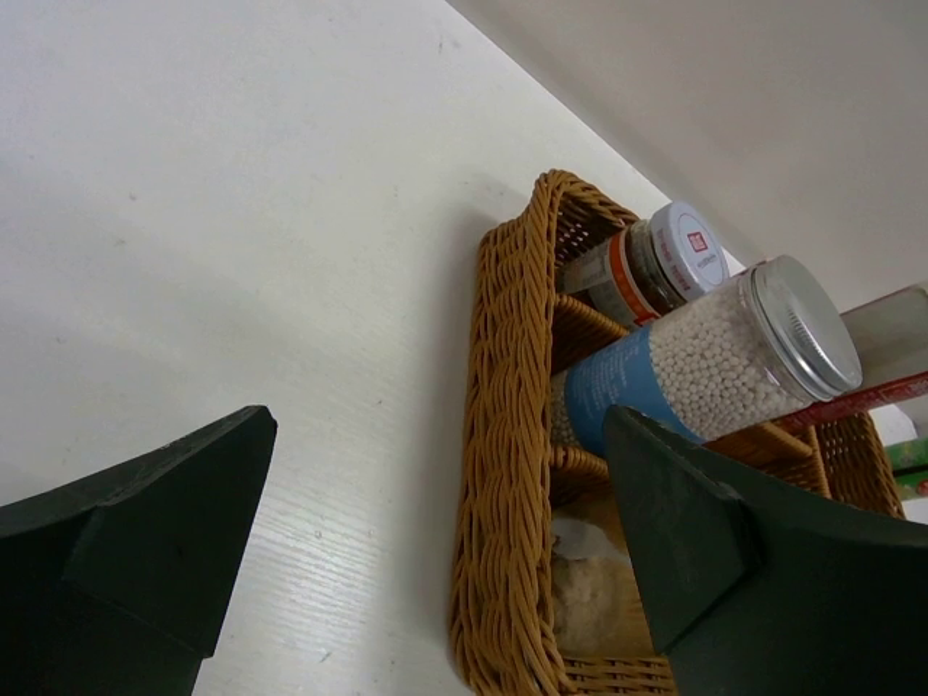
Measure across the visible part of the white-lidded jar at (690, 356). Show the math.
Physical size ≈ 5.5 cm
Endpoints: (675, 312), (719, 435)
Size in pixels = sqrt((719 - 675)^2 + (435 - 312)^2) = 131 px
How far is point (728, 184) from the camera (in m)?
0.591
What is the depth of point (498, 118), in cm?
44.1
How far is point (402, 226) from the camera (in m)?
0.330
